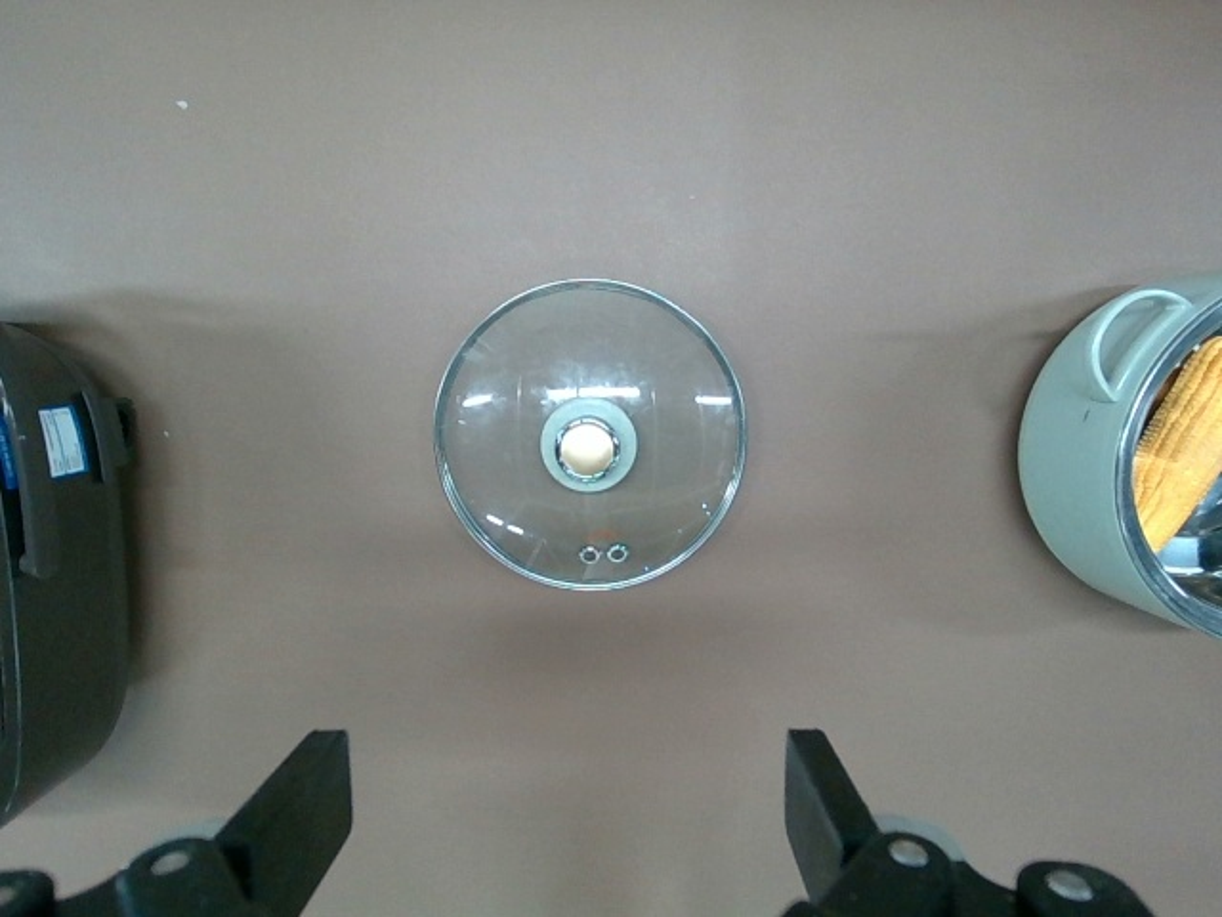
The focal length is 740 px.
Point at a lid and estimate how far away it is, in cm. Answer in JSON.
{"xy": [589, 438], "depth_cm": 51.3}
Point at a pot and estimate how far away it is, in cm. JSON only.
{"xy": [1096, 461], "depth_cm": 45.9}
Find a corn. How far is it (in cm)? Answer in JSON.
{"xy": [1184, 426], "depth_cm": 49.6}
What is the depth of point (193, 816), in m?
0.620
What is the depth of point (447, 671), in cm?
59.9
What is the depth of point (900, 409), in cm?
56.6
